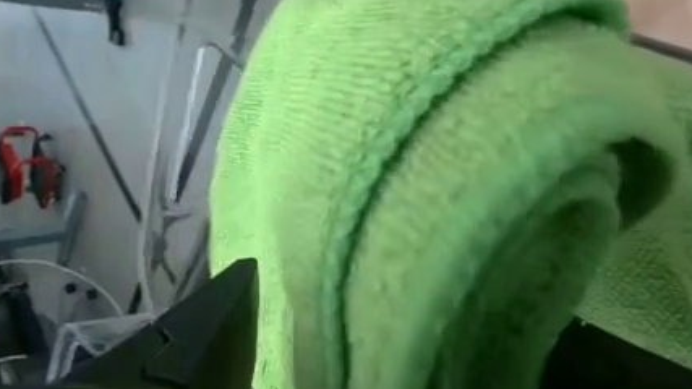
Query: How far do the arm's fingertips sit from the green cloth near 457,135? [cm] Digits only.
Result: 4.7
